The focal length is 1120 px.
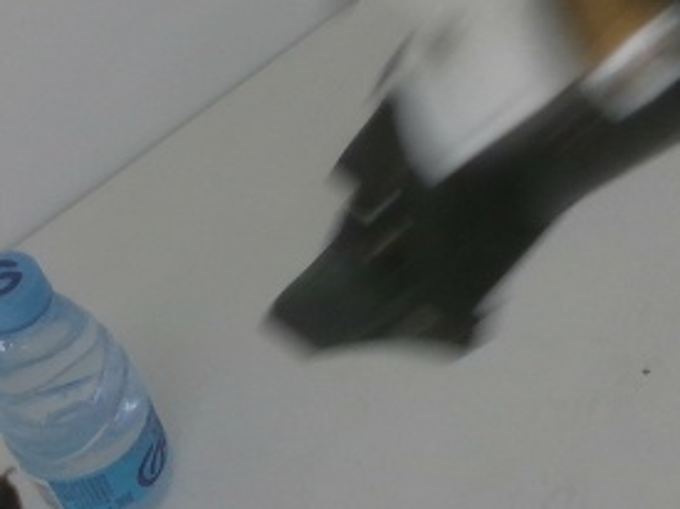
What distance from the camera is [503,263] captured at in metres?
0.315

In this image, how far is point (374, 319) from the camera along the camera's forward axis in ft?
1.046

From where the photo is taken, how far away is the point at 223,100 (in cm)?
75.1

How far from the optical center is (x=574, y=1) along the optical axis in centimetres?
28.2

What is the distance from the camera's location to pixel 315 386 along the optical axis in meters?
0.591

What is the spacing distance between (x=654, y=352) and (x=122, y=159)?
35.7cm

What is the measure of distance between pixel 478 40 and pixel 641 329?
31.5 cm

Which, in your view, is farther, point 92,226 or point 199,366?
point 92,226

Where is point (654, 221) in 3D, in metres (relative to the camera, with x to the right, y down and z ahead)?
(0.176, -0.019, 0.626)

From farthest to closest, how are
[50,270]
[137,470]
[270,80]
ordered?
[270,80]
[50,270]
[137,470]

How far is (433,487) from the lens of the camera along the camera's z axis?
54.0cm

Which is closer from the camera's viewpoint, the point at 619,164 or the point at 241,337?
the point at 619,164

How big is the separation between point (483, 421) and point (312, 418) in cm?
8.8

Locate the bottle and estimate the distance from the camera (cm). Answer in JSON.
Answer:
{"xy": [70, 399], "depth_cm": 47.1}

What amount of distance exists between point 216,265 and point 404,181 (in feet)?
1.157

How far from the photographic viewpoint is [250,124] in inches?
28.83

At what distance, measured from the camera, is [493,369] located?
1.901 feet

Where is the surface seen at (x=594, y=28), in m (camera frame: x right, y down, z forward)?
(0.062, -0.055, 0.272)
